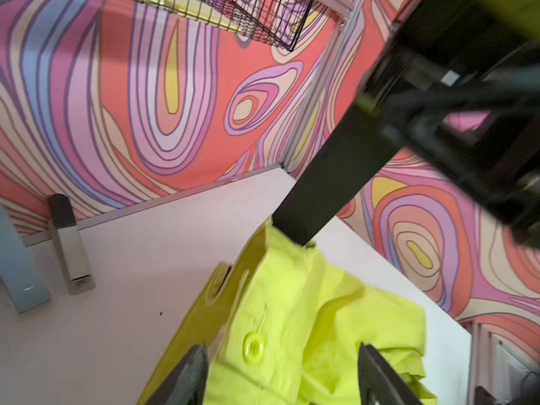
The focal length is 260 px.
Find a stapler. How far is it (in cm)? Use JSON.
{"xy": [71, 251], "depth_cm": 38.2}
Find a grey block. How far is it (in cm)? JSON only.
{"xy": [7, 259], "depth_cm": 32.6}
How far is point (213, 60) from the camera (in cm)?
50.7
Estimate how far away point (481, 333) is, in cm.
67.9
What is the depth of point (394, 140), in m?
0.121
